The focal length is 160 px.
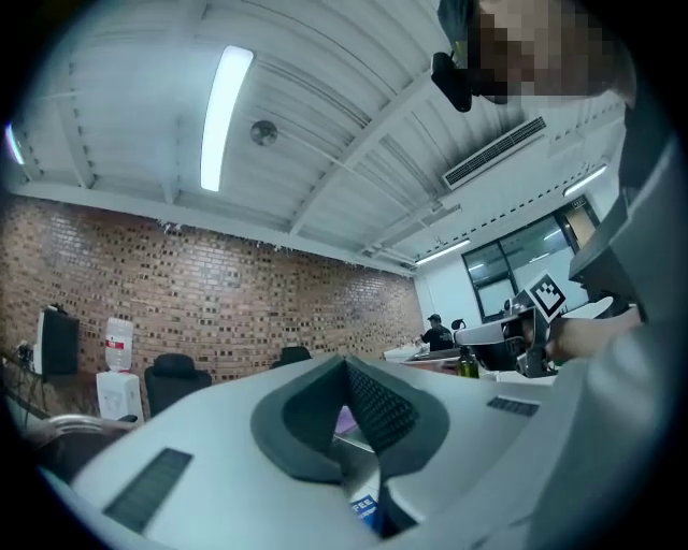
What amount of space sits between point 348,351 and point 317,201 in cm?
273.0

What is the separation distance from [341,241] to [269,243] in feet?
5.898

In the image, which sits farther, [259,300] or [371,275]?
[371,275]

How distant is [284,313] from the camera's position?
7.743 ft

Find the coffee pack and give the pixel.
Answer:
[366,507]

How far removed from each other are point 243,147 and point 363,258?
11.347ft

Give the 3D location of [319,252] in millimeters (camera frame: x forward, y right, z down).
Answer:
(3374, -583, -462)

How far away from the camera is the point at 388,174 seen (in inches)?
103.75

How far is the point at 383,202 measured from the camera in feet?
10.138

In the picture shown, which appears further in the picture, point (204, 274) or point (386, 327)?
point (386, 327)

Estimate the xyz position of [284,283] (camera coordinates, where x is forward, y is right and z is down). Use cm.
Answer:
(256.6, -103.5, 13.4)

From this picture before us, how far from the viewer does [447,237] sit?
171.77 inches

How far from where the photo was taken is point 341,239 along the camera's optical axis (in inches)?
158.33

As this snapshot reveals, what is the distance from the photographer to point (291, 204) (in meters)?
2.909

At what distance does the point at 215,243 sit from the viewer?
6.942 feet

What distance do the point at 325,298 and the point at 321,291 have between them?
0.134 meters

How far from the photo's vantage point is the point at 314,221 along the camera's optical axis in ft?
11.029

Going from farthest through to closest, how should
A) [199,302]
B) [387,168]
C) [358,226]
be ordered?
[358,226]
[387,168]
[199,302]
